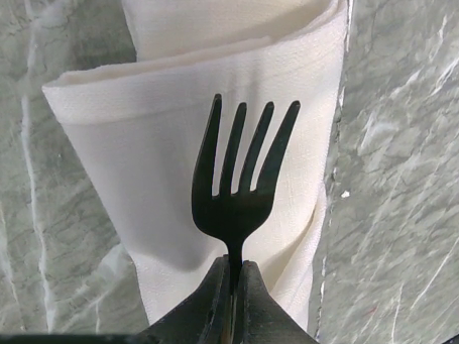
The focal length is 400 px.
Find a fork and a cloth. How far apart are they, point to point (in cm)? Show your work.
Fork: pixel (228, 217), depth: about 13.0 cm
Cloth: pixel (254, 40), depth: about 11.5 cm
Difference in the image plane: about 5.2 cm
Depth difference = 13.0 - 11.5 = 1.5 cm
Straight-line distance = sqrt(difference in the image plane^2 + depth difference^2) = sqrt(5.2^2 + 1.5^2) = 5.4 cm
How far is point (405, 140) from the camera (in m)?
0.21
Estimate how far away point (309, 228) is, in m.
0.18
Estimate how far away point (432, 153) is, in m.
0.23
